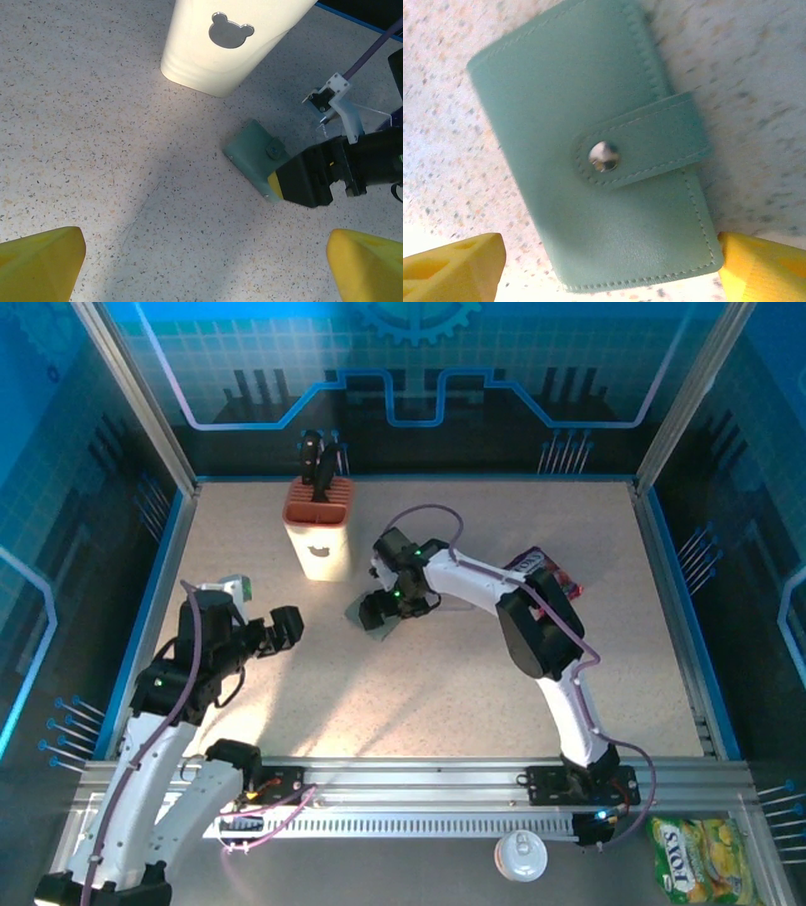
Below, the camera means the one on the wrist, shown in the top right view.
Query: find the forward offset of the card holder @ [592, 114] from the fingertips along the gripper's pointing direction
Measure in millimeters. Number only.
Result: 13
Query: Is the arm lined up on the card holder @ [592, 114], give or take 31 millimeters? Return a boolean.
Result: False
